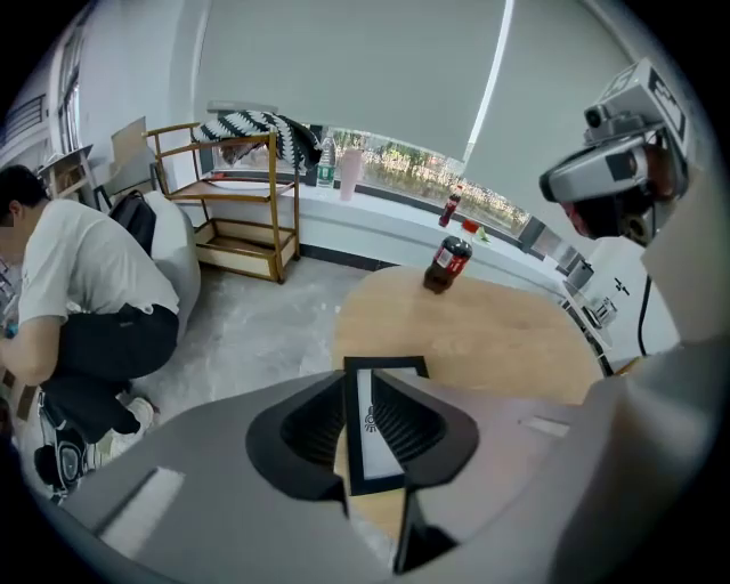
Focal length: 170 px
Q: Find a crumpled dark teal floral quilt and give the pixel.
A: Crumpled dark teal floral quilt not found
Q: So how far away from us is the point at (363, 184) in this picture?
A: About 100.6 centimeters
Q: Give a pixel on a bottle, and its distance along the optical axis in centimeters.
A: (446, 264), 29.7 centimeters
